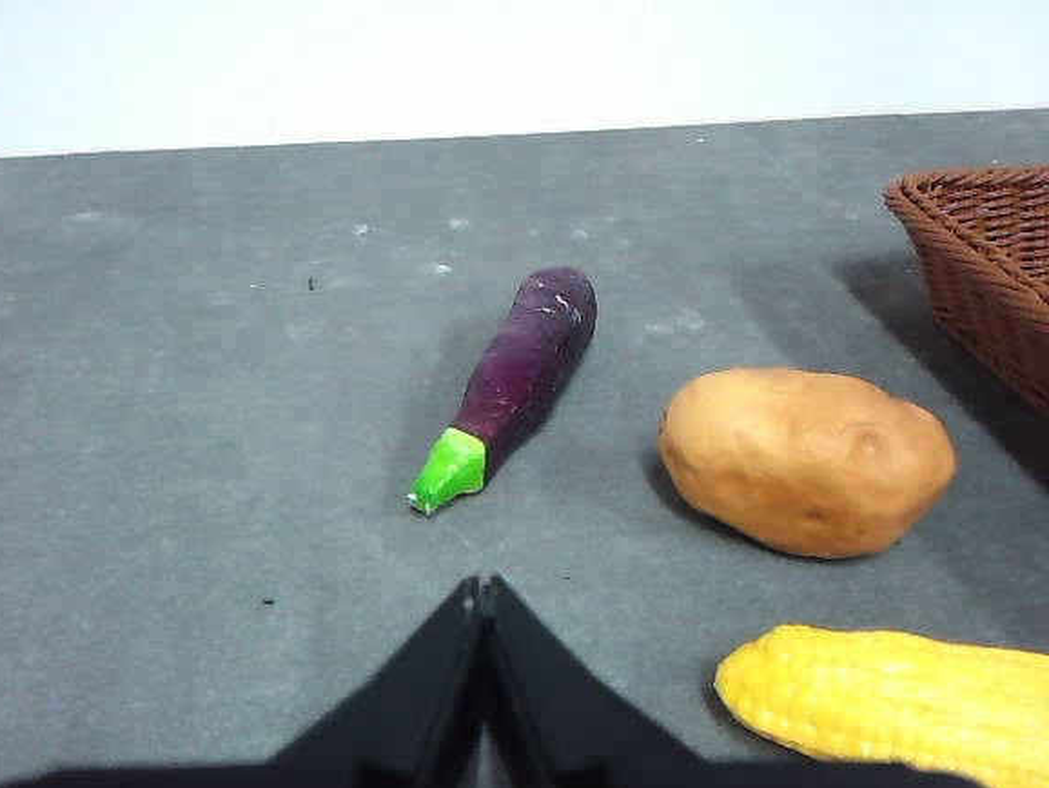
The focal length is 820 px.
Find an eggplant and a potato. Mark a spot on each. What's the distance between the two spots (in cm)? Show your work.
Eggplant: pixel (530, 358), depth ≈ 34.1 cm
Potato: pixel (817, 463), depth ≈ 25.9 cm
Difference in the image plane ≈ 9.4 cm
Depth difference = 34.1 - 25.9 = 8.2 cm
Total distance = √(difference in the image plane² + depth difference²) = √(9.4² + 8.2²) = 12.5 cm
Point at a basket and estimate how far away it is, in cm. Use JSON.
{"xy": [950, 227], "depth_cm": 36.8}
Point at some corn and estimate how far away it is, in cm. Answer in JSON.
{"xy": [833, 694], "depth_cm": 20.5}
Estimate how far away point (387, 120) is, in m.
0.688
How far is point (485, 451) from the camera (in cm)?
30.9
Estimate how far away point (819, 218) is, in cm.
54.3
